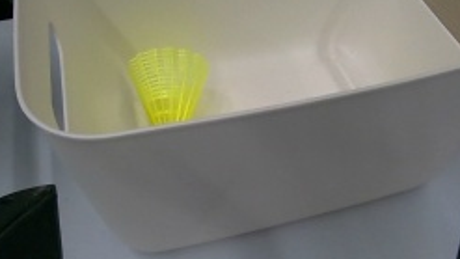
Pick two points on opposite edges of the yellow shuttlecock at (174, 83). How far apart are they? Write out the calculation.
True size ≈ 5.5 cm
Opposite edges: (135, 90), (205, 79)
Apparent size = √((205 − 135)² + (90 − 79)²) = 71 px
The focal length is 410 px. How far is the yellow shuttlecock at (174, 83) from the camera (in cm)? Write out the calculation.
Distance from the camera = focal length × true size ÷ apparent size = 410 × 5.5 ÷ 71 = 31.8 cm
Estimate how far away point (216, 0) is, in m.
0.32
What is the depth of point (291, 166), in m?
0.21
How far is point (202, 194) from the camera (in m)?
0.21
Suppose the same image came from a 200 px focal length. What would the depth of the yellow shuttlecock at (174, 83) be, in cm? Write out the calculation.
Distance from the camera = focal length × true size ÷ apparent size = 200 × 5.5 ÷ 71 = 15.5 cm
